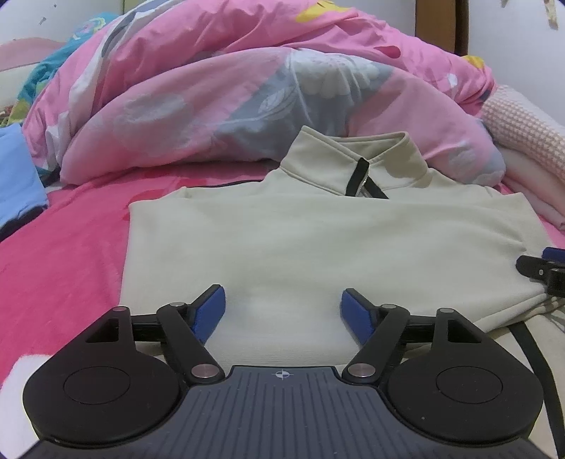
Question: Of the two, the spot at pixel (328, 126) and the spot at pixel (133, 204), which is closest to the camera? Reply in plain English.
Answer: Going with the spot at pixel (133, 204).

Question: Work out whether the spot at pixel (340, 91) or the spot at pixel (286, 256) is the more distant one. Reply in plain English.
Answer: It would be the spot at pixel (340, 91).

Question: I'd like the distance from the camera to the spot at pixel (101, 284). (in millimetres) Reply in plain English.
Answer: About 164 millimeters.

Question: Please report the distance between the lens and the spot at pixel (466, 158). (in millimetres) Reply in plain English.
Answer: Approximately 300 millimeters.

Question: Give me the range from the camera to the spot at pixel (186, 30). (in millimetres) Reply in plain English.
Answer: It's 278 millimeters away.

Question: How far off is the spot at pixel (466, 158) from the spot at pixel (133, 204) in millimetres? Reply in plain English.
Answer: About 421 millimeters apart.

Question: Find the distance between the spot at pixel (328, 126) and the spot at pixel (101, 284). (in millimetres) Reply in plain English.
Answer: Just about 322 millimeters.

